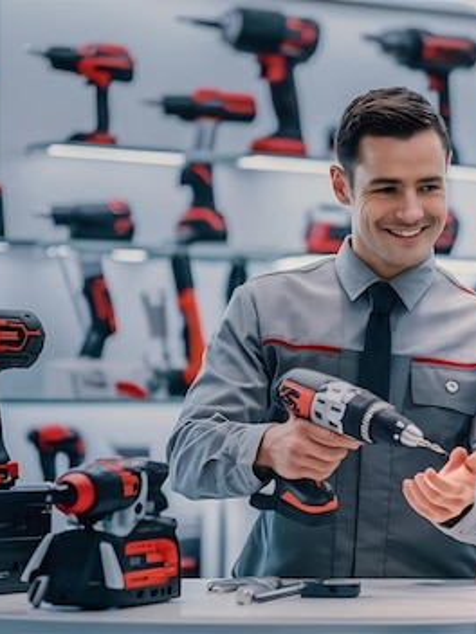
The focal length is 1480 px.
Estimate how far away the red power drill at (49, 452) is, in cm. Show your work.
Edge pixels: (34, 427), (54, 480)
True span ≈ 17.2 cm
Span in the image = √((54 − 34)² + (480 − 427)²) = 57 px
Distance = focal length × true span ÷ span in the image = 1480 × 17.2 ÷ 57 = 446.6 cm
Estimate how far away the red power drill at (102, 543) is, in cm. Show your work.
Edge pixels: (23, 570), (181, 570)
True span ≈ 24.6 cm
Span in the image = 181 − 23 = 158 px
Distance = focal length × true span ÷ span in the image = 1480 × 24.6 ÷ 158 = 230.4 cm
